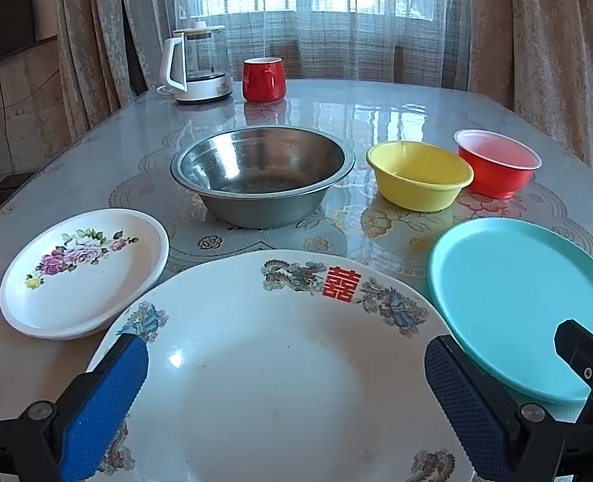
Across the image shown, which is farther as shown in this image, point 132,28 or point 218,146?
point 132,28

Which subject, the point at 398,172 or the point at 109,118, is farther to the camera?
the point at 109,118

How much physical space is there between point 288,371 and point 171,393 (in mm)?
68

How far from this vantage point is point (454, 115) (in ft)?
2.13

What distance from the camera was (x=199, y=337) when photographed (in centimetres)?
20.1

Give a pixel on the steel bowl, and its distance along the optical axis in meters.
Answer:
(263, 173), 0.398 meters

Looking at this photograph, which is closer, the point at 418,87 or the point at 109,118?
the point at 109,118

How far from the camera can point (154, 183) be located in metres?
0.40

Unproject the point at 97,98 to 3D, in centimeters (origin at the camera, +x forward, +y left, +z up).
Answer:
(109.6, 75.3, 53.9)

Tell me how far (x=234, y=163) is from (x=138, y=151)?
20.9 centimetres

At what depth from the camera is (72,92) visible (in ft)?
3.48

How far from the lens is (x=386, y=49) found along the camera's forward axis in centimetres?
105.3

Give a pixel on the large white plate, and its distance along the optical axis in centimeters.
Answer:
(277, 408), 17.5 centimeters

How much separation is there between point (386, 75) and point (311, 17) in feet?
1.07

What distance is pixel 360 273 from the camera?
0.22 m

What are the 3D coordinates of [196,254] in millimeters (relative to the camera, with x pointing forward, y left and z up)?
(292, 86, -12)

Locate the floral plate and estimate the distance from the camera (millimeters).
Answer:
(83, 273), 261 millimeters

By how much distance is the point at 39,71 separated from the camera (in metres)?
1.08

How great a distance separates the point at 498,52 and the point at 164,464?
4.084 feet

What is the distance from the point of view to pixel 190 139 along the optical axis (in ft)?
1.71
